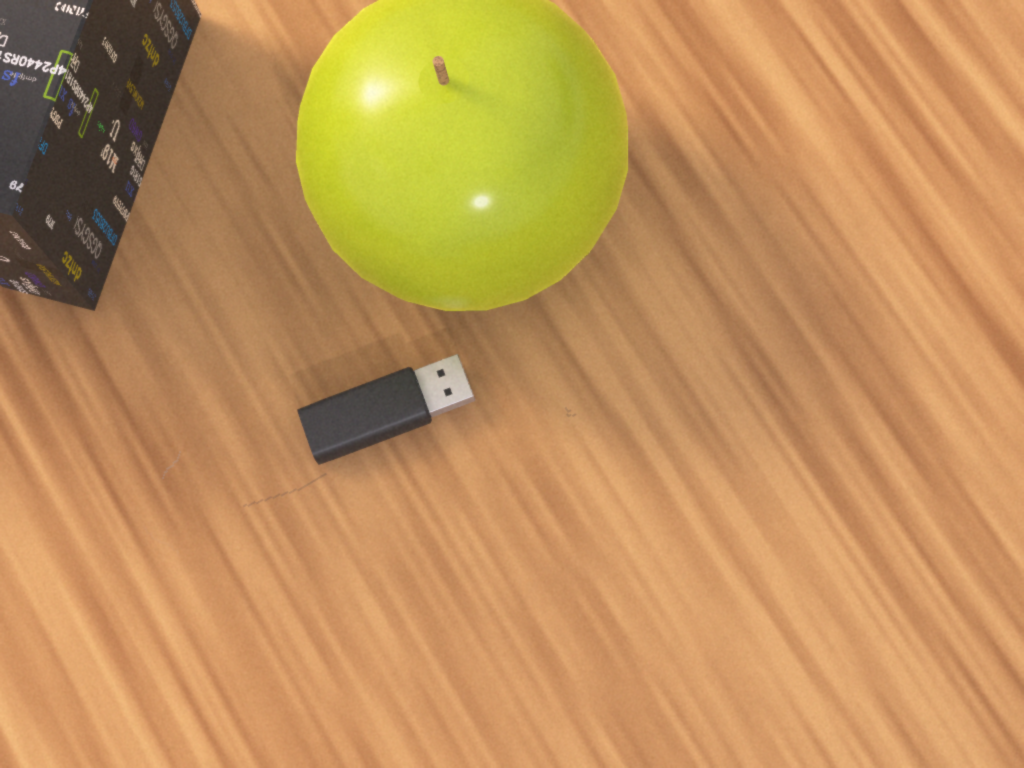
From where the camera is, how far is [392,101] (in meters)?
0.491

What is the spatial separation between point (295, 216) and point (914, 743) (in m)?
0.206

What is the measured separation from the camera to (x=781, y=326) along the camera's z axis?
0.543 metres

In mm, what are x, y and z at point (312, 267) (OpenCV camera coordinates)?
(-52, -30, 559)

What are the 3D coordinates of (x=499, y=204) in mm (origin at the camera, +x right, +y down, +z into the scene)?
(-3, -41, 490)

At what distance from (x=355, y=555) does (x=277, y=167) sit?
107 mm

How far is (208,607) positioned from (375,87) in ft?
0.452

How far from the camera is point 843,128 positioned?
55.7 centimetres

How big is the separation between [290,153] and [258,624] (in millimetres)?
126

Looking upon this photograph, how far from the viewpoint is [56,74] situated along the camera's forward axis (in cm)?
50.4

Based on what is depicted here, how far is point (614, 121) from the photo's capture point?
0.507 m

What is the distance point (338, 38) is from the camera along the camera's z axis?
1.674ft

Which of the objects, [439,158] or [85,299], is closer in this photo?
[439,158]

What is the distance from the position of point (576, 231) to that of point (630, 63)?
80 millimetres

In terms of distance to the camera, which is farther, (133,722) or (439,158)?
(133,722)

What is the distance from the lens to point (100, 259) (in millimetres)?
555

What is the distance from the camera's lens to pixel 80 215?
53.5cm

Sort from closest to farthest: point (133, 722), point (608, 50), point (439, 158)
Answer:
point (439, 158), point (133, 722), point (608, 50)

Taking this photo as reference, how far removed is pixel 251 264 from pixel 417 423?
0.211 ft

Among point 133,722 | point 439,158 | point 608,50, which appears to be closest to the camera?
point 439,158

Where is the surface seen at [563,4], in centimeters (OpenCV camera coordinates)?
(1.4, -10.1, 57.4)

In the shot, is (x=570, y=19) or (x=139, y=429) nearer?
(x=570, y=19)

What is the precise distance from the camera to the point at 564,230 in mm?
502
